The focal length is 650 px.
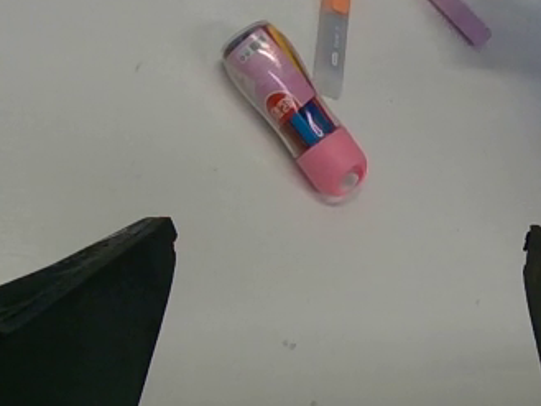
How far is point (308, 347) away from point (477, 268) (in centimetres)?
16.4

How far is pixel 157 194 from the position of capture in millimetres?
427

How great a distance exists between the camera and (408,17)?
0.569 m

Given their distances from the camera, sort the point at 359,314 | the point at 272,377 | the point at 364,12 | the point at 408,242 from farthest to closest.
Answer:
the point at 364,12 → the point at 408,242 → the point at 359,314 → the point at 272,377

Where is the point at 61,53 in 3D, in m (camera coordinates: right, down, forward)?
(-0.133, -0.097, 0.434)

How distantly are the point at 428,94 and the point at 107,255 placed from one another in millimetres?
466

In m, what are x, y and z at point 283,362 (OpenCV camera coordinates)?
(0.009, 0.101, 0.422)

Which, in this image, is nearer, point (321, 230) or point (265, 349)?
point (265, 349)

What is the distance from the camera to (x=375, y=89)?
1.724ft

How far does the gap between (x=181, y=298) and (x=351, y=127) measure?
18.9cm

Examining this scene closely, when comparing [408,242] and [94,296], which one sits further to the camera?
[408,242]

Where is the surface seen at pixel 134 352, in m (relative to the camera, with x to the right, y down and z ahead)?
(-0.026, 0.029, 0.135)

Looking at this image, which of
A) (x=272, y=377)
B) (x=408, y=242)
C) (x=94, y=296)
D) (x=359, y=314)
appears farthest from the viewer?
(x=408, y=242)

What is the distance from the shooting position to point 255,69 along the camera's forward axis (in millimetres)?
444

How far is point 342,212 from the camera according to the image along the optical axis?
47.5 cm

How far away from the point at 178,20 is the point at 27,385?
411 mm

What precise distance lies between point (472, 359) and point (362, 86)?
0.759 ft

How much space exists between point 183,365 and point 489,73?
385 mm

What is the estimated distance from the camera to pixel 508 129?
22.54 inches

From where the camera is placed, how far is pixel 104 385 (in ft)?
0.398

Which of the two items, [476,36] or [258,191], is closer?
[258,191]

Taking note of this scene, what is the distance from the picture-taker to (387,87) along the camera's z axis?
0.531 meters

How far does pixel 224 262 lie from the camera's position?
42.9 centimetres
